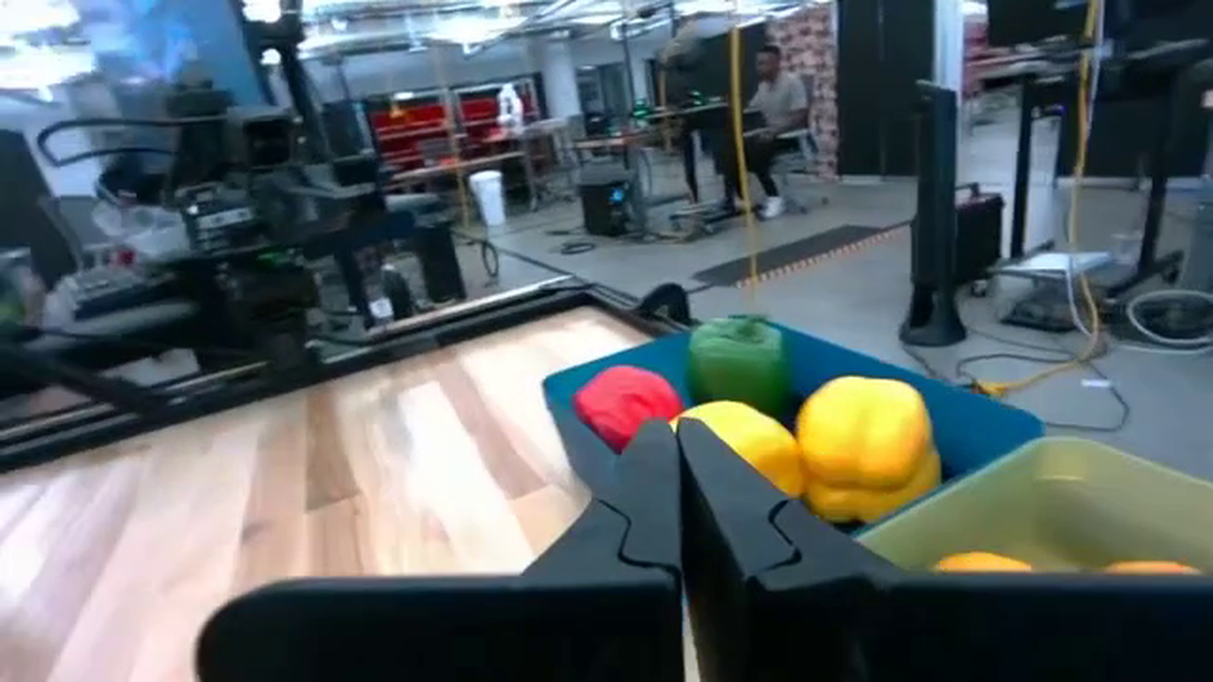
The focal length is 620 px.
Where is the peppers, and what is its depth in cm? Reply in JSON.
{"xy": [778, 427], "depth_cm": 33.0}
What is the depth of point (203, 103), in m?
0.546
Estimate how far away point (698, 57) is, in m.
3.772
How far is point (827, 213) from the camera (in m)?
4.563
